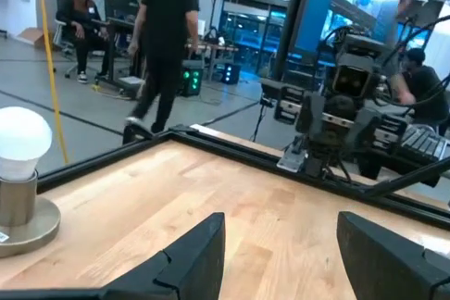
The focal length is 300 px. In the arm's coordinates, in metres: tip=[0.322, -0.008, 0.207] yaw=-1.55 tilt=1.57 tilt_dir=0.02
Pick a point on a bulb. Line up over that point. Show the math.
Bulb: pixel (16, 132)
Going straight down, the gripper lands: below the picture
Error right in the picture ≈ -0.234 m
Error up in the picture ≈ 0.193 m
Picture right, in the arm's axes = (cos(yaw), sin(yaw)) = (cos(-1.55), sin(-1.55)) = (0.021, -1.000)
Picture up, in the arm's axes = (-sin(yaw), cos(yaw)) = (1.000, 0.021)
Move = error right × picture right + error up × picture up = -0.234 × (0.021, -1.000) + 0.193 × (1.000, 0.021) = (0.188, 0.238) m
Goal = tip + move = (0.322, -0.008) + (0.188, 0.238) = (0.510, 0.230) m
Length of the move = √(0.188² + 0.238²) = 0.303 m
Already lined up (within 0.02 m)? 0.303 ≥ 0.02, so no
